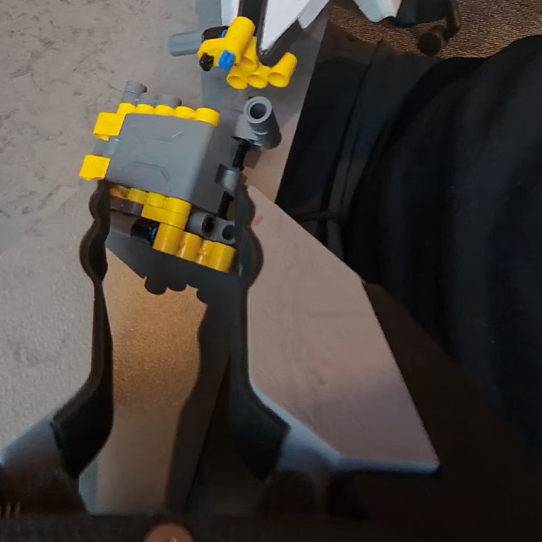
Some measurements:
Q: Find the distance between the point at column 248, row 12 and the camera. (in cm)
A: Roughly 14.7 cm.
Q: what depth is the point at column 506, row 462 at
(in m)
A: Roughly 0.073 m.
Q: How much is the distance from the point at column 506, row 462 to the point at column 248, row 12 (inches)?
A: Roughly 5.4 in.
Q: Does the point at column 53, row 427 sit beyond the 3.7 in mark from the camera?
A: No.
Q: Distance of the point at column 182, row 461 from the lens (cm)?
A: Roughly 13.8 cm.
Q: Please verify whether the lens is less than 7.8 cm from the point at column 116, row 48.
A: No.
